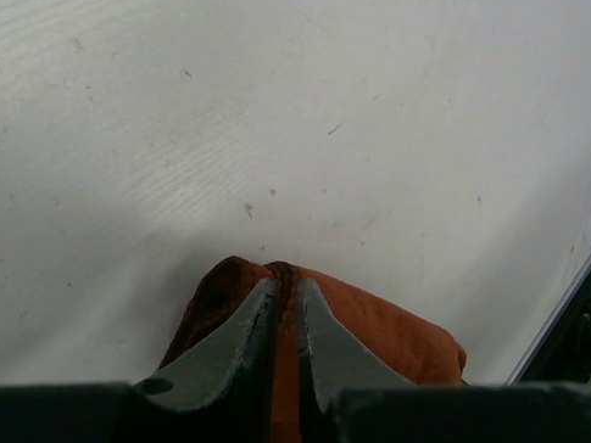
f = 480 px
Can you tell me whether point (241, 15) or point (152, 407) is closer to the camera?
point (152, 407)
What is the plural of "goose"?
Geese
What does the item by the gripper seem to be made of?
It seems to be made of soft fabric.
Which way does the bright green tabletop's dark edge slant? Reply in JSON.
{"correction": "The tabletop is whitish-grey, not bright green", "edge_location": "lower right", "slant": "up towards the right"}
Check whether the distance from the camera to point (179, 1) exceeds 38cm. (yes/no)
no
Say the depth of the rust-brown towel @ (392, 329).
20.7cm
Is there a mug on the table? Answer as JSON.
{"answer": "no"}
